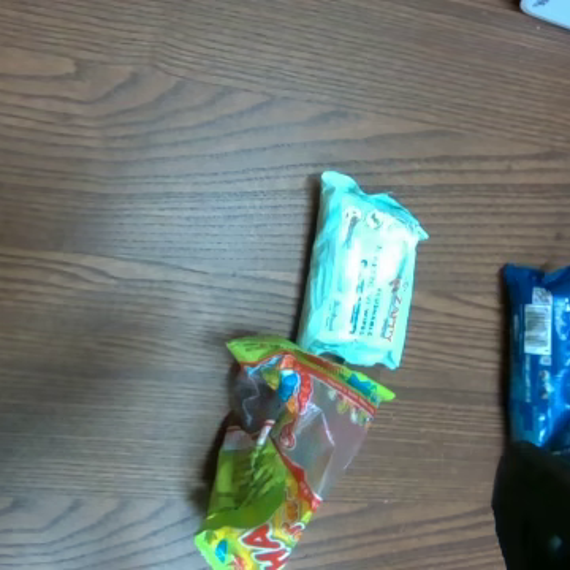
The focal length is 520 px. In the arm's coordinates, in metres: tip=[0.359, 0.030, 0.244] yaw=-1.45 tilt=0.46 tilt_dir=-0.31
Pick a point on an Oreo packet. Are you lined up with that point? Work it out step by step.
Oreo packet: at (548, 295)
Spot straight below the gripper: (137, 322)
Error right in the image ≈ 0.289 m
Error up in the image ≈ 0.021 m
Image right, in the arm's axes = (cos(yaw), sin(yaw)) = (cos(-1.45), sin(-1.45)) = (0.121, -0.993)
Image up, in the arm's axes = (-sin(yaw), cos(yaw)) = (0.993, 0.121)
Move = error right * image right + error up * image up = 0.289 * (0.121, -0.993) + 0.021 * (0.993, 0.121) = (0.056, -0.284) m
New position = tip + move = (0.359, 0.030) + (0.056, -0.284) = (0.415, -0.254) m
Length of the move = sqrt(0.056^2 + (-0.284)^2) = 0.289 m
Lined up (within 0.02 m)? 0.289 >= 0.02, so no
